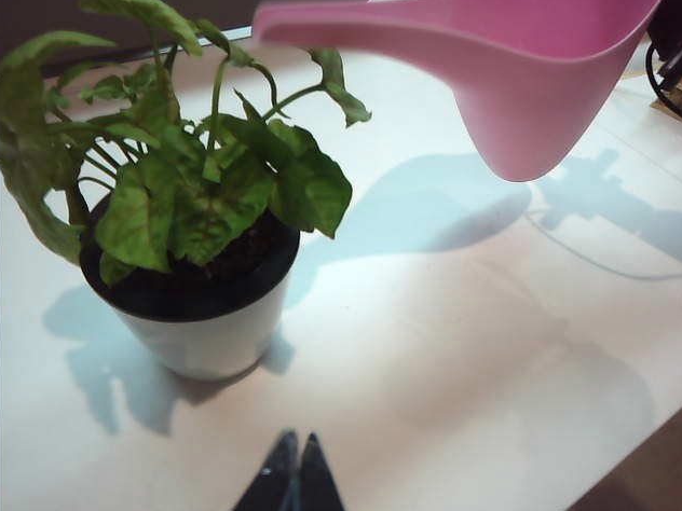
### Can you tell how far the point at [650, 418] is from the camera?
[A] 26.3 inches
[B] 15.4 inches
[B]

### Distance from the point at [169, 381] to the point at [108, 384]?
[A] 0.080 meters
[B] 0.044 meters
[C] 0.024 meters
[B]

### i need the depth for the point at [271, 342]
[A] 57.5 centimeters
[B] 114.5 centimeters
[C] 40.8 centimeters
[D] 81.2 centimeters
[C]

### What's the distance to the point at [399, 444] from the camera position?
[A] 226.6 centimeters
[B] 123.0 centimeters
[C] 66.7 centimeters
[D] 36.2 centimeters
[D]

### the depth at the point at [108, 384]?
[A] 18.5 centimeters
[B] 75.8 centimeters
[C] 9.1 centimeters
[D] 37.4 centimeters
[D]

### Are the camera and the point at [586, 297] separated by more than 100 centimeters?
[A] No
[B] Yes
[A]

